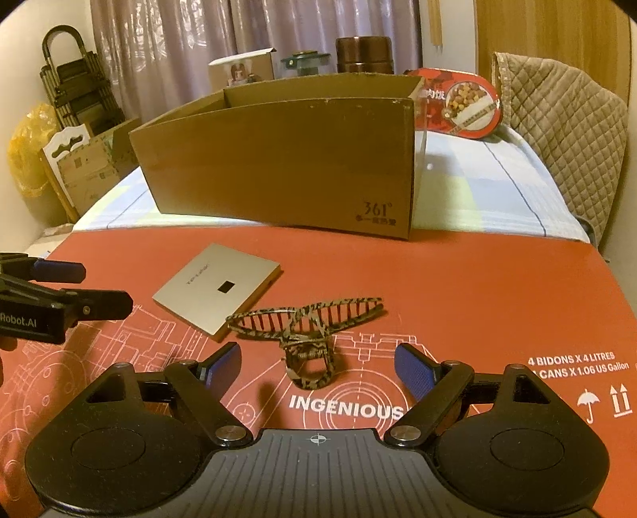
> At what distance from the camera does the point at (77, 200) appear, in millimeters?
The depth of the point at (77, 200) is 1029 mm.
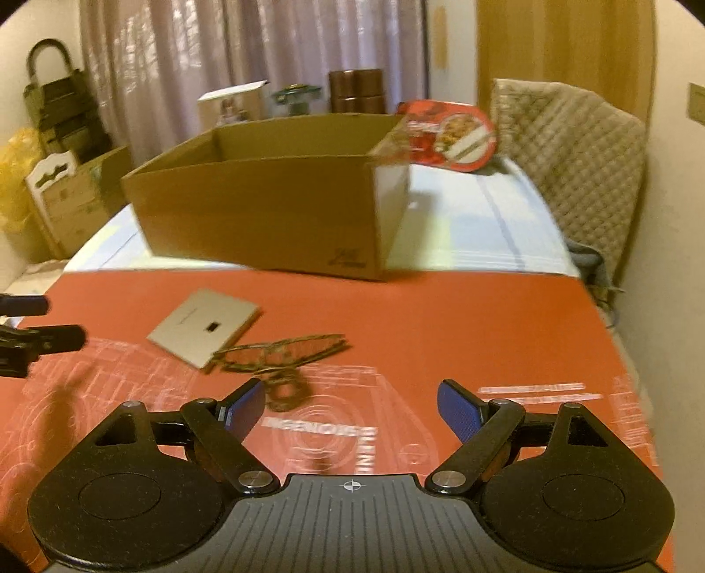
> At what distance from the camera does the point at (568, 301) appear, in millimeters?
The depth of the point at (568, 301) is 286 mm.
